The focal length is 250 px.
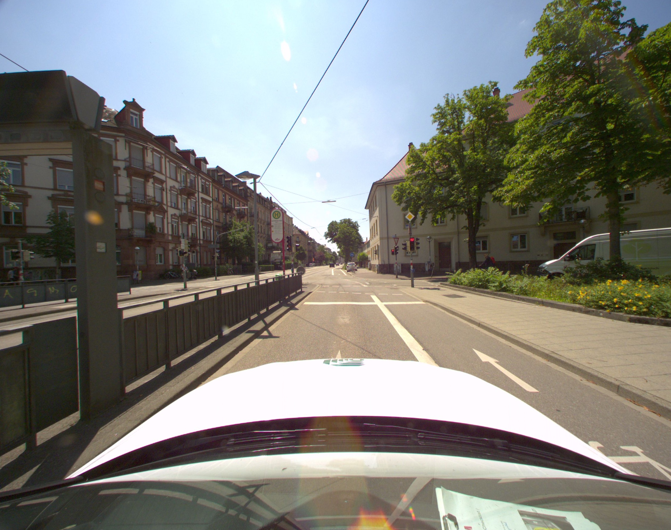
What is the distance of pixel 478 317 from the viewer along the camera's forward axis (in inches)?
255

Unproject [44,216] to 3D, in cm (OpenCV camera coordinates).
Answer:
(-2770, -430, 2352)

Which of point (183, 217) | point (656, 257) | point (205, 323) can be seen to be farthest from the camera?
point (183, 217)

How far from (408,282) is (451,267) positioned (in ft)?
33.3

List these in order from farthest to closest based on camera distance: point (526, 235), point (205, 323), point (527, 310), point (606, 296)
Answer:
point (526, 235) → point (527, 310) → point (606, 296) → point (205, 323)

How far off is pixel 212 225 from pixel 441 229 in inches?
1402

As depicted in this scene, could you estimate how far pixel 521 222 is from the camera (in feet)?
73.1

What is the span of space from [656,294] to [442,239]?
21.7m

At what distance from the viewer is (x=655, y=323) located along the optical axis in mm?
4766

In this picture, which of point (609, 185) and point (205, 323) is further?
point (609, 185)

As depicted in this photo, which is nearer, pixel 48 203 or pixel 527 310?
pixel 527 310

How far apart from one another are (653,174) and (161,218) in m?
38.2

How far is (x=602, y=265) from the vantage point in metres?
7.80

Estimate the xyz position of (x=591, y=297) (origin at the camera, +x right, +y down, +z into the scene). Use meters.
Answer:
(5.97, 0.79, 5.96)

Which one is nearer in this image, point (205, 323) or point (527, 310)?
point (205, 323)

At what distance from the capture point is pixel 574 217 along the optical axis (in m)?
20.0

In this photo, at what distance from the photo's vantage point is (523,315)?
6348 millimetres

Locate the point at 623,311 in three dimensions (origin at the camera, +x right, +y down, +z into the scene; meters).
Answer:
(6.00, 1.01, 5.31)

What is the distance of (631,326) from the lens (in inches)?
187

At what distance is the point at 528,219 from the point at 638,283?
62.1 feet

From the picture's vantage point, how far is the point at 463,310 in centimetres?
741

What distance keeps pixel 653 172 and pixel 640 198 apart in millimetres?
16351

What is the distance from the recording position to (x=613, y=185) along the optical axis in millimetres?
8214
